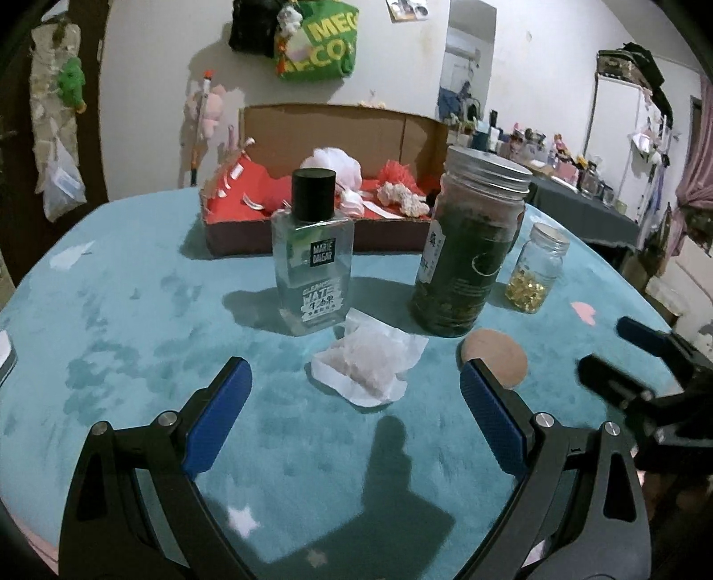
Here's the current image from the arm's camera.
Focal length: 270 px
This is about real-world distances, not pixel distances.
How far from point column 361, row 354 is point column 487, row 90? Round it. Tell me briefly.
Approximately 62 in.
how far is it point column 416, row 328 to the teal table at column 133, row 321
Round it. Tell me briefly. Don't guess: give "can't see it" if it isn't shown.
That's roughly 9 in.
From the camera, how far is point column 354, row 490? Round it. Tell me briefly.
Close to 4 in.
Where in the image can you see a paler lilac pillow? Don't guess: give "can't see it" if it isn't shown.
can't see it
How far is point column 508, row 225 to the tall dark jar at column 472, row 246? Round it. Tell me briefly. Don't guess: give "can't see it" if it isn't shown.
The distance is about 1 in.
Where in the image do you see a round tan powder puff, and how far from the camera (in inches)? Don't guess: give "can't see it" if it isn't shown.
column 495, row 357, 7 in
